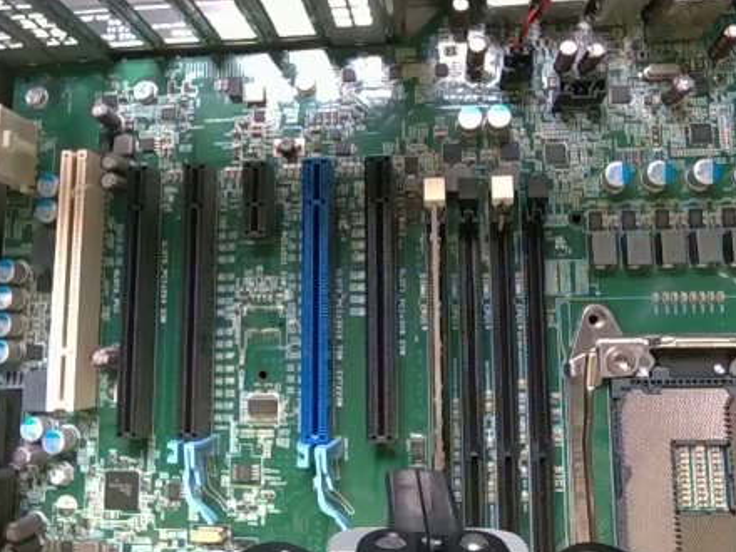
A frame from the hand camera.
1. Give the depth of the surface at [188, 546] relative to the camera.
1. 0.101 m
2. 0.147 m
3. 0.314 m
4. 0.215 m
4
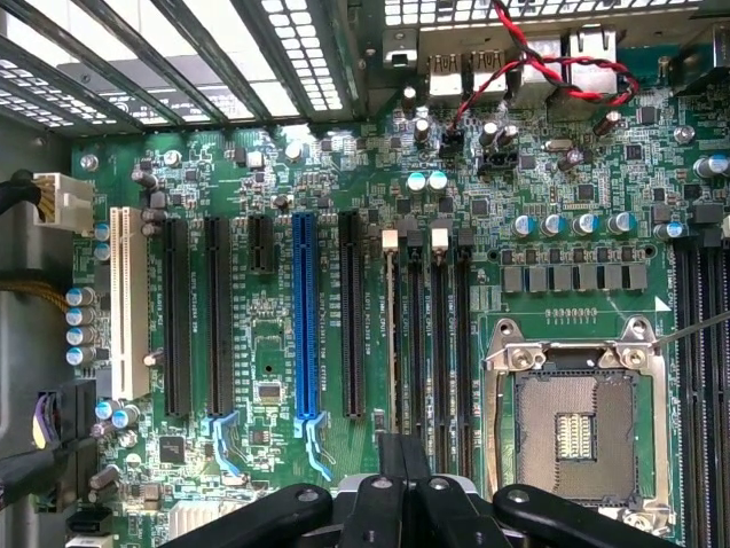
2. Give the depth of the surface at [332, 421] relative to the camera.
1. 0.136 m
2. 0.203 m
2
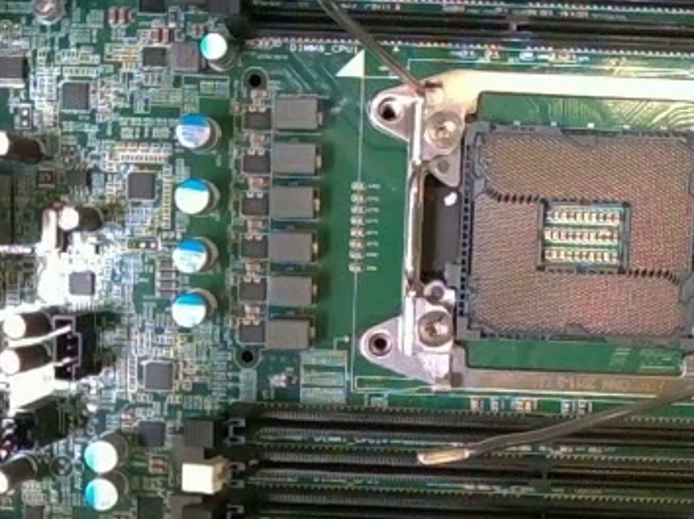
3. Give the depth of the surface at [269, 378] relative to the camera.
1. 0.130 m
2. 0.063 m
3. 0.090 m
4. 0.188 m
4
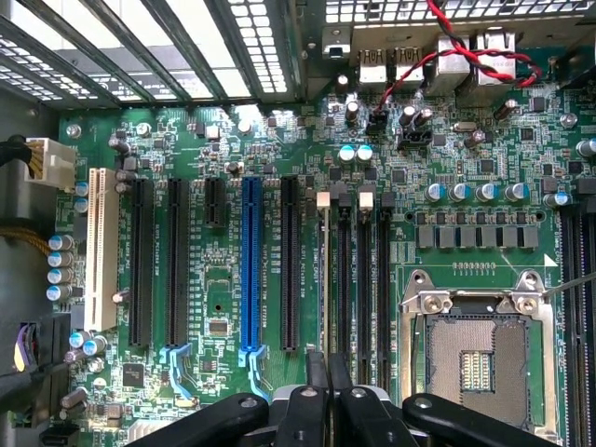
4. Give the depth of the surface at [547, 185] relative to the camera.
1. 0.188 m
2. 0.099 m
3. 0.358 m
1
